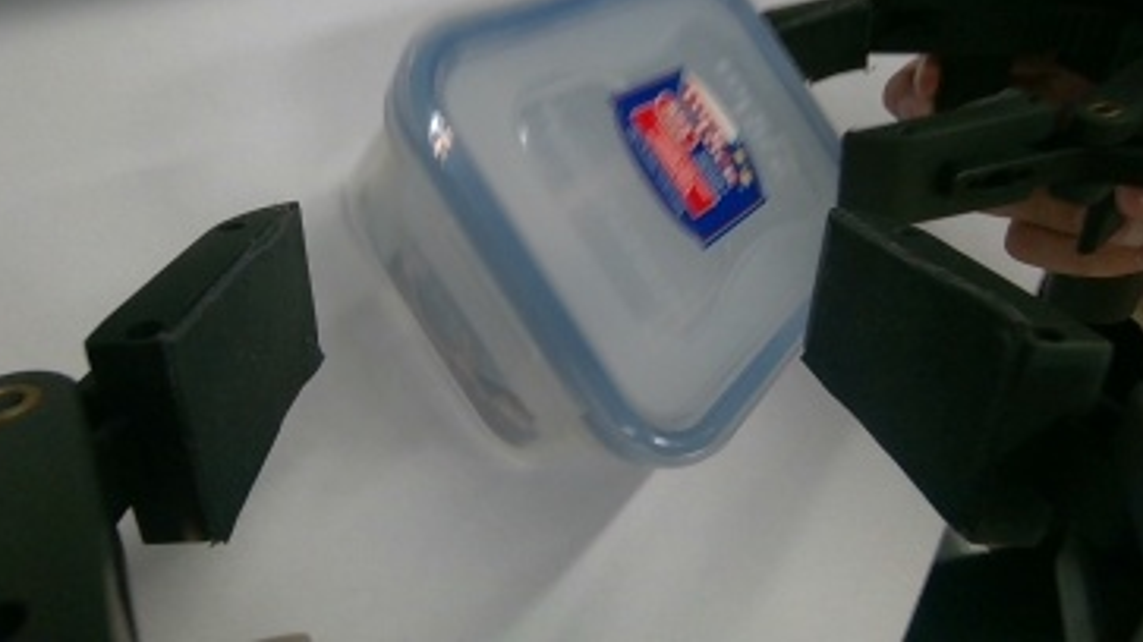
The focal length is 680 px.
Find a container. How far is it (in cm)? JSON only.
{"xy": [596, 193], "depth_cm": 12.6}
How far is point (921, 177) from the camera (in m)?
0.146
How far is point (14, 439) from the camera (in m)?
0.063
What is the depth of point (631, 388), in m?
0.114
